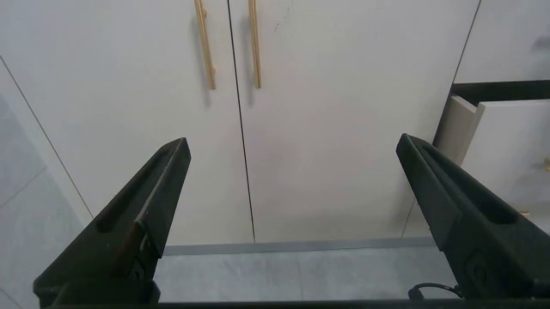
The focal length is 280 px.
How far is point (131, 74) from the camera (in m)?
0.487
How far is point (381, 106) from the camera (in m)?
0.536
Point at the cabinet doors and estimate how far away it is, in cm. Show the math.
Location: (345, 129)
Opposite edges: (243, 121), (438, 121)
Size in the image = 438 − 243 = 195 px
Physical size ≈ 38.7 cm
Distance = focal length × physical size / size in the image = 280 × 38.7 / 195 = 55.6 cm
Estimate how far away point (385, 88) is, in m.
0.516
